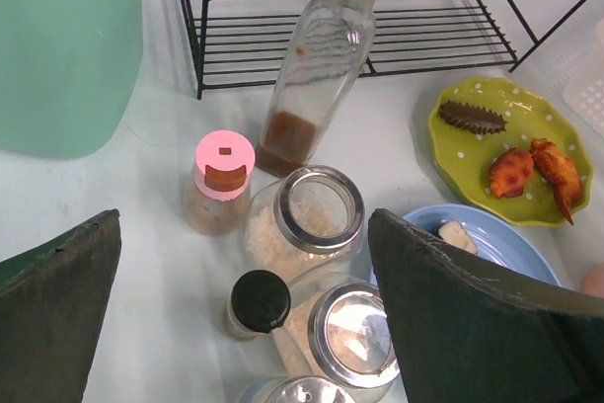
Should the robot shift its gripper right or left to make more space between the gripper and the pink-capped shaker?
Right.

Assess: does a 5 centimetres forward motion of the gripper take the fingertips past the pink-capped shaker? Return a boolean.
False

Which 3D move takes the pink-capped shaker @ [222, 176] to the black-capped vial @ [259, 303], stated as camera left/right, up/down and forward/back distances?
Right: 2.7 centimetres, down: 8.4 centimetres, back: 3.7 centimetres.

